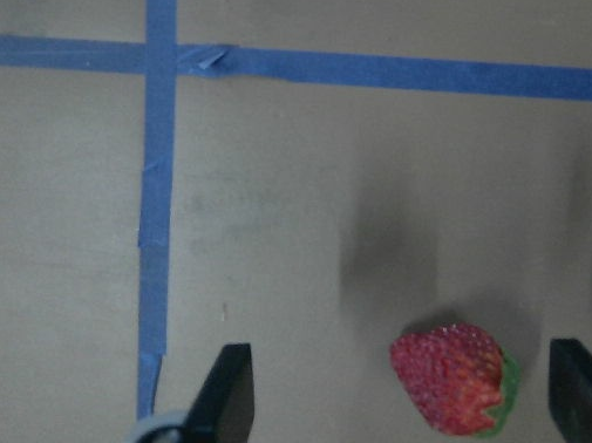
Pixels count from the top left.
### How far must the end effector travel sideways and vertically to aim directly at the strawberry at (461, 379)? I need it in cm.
1.8cm to the right / 0.4cm down

